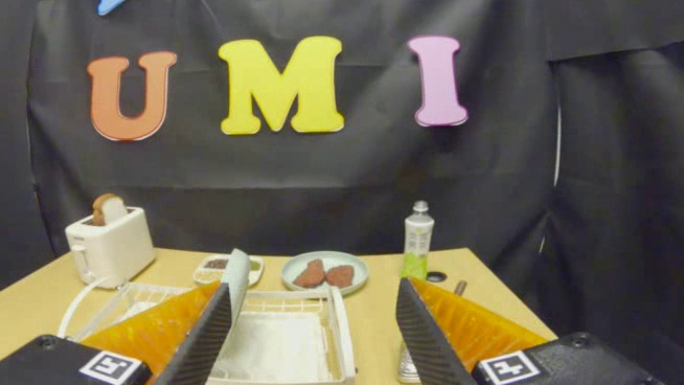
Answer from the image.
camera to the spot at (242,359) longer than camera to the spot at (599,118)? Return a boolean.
false
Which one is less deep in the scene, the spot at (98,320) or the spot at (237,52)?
the spot at (98,320)
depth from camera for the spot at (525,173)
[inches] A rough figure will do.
39 in
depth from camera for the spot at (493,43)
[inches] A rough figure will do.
35 in
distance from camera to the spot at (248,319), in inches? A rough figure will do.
23 in
